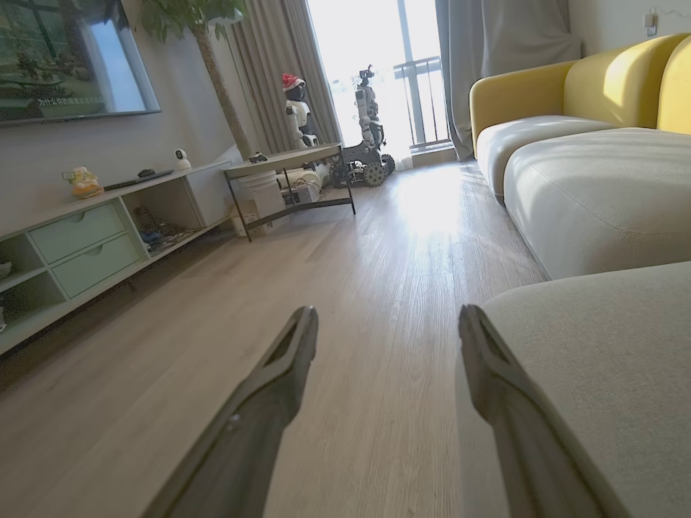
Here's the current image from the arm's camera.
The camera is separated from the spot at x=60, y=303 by 59.9 inches.
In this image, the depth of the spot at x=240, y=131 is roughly 116.3 inches.
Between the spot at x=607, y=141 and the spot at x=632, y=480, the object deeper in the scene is the spot at x=607, y=141.
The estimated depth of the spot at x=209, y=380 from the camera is 42.4 inches.
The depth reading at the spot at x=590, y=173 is 32.1 inches.
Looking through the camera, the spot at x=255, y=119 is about 139.6 inches away.
